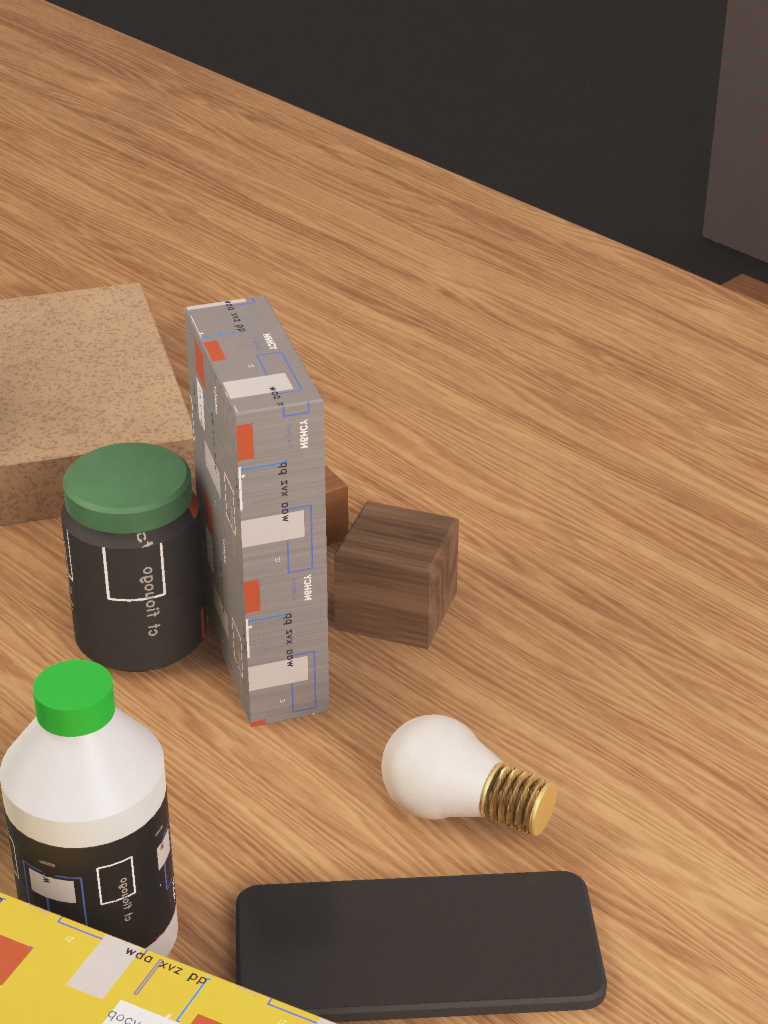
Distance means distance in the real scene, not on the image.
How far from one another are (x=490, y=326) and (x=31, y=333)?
29.4 centimetres

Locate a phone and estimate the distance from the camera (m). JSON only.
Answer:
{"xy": [422, 946], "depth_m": 0.773}

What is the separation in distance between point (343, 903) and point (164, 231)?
0.662 meters

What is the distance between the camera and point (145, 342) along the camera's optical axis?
44.10 inches

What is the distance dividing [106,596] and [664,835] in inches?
11.14

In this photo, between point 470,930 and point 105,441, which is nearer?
point 470,930

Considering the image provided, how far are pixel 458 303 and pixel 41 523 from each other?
34.7 centimetres

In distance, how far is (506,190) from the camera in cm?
302.0

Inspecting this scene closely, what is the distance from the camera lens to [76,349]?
43.82 inches

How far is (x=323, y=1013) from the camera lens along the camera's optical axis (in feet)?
2.447

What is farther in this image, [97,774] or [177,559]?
[177,559]

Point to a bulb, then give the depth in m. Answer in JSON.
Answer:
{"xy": [461, 777], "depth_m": 0.817}

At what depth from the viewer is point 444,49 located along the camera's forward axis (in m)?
3.524

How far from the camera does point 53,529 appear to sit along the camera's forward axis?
1.030 metres

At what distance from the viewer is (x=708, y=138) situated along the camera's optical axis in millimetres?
3191

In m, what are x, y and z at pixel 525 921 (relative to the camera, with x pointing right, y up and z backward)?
(0.059, -0.170, -0.784)

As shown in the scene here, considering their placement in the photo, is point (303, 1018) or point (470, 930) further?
point (470, 930)

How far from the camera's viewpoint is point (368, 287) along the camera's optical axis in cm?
126.2

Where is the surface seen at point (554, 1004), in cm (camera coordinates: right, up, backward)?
(6.8, -19.6, -75.1)
